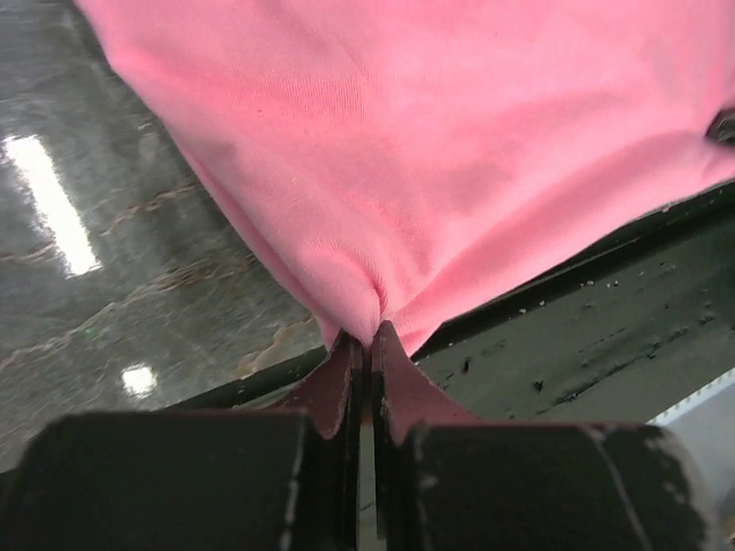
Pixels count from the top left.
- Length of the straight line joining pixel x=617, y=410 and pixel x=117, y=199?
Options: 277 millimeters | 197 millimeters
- 277 millimeters
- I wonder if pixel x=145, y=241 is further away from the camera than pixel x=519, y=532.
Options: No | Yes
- Yes
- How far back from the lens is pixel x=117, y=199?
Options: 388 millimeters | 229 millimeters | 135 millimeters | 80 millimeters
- 135 millimeters
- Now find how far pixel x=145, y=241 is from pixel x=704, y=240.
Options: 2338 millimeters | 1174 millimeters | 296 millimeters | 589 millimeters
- 296 millimeters
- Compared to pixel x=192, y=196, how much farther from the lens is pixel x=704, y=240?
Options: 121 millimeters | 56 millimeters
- 121 millimeters
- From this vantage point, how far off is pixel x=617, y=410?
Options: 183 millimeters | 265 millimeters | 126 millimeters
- 265 millimeters
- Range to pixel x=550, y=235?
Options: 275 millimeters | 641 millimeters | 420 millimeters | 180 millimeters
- 180 millimeters
